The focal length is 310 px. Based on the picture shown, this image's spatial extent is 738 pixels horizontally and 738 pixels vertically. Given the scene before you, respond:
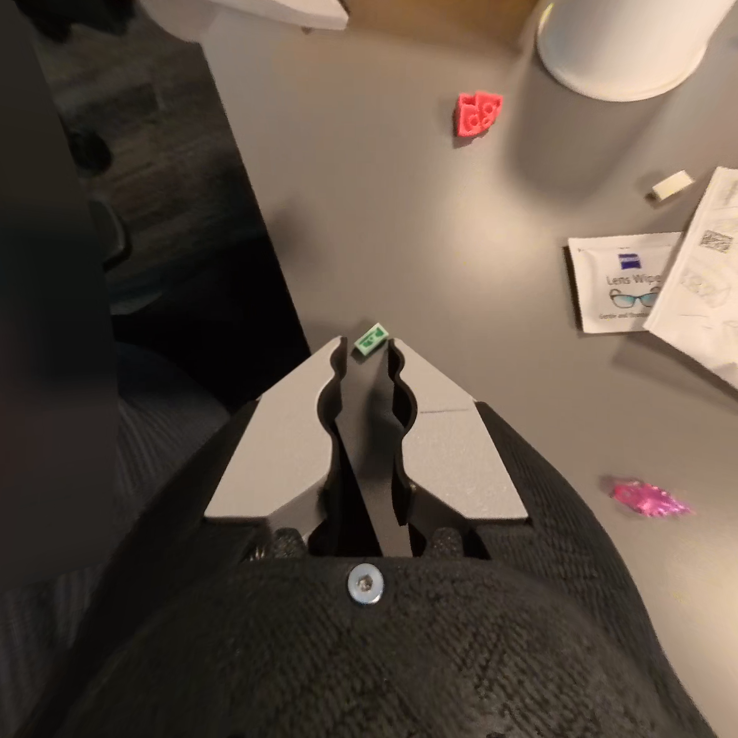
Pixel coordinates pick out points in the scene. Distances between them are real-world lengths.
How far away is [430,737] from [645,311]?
0.598ft

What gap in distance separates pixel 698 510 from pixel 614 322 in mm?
87

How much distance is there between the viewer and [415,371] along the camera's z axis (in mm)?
110

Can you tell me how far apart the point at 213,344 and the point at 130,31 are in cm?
179.3

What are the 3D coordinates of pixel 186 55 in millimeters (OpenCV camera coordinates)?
(-678, -1165, 1149)

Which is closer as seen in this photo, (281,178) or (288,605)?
(288,605)

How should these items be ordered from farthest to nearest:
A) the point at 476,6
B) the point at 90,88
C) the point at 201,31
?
the point at 90,88 → the point at 476,6 → the point at 201,31

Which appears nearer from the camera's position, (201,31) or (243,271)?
(201,31)

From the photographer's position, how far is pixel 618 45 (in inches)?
6.12

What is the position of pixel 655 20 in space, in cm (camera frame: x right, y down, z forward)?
(13.4, -16.2, 14.4)

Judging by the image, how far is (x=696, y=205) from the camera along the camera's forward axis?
158 mm

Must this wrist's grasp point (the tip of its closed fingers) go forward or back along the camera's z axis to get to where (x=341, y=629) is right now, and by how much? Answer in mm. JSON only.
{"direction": "back", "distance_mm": 108}

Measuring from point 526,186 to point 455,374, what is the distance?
11.2 cm

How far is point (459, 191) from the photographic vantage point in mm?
171

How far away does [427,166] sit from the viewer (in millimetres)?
175

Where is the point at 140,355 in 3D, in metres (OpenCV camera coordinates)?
(-0.155, -0.009, 0.210)

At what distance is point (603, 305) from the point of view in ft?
0.492

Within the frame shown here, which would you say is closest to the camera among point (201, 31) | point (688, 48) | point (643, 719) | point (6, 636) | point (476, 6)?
point (643, 719)

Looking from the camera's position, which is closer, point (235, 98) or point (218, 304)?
point (235, 98)

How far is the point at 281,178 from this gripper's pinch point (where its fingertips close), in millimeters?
114

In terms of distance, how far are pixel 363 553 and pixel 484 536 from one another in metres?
0.100

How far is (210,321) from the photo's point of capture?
9.52 inches

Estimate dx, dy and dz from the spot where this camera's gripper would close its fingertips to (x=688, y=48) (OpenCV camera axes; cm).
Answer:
(16.1, -14.8, 0.3)

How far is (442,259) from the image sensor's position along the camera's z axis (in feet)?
0.536

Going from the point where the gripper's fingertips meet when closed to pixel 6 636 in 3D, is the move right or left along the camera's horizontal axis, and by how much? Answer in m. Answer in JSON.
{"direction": "left", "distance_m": 0.113}

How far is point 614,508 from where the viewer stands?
13.4 centimetres

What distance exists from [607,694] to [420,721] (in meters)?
0.024
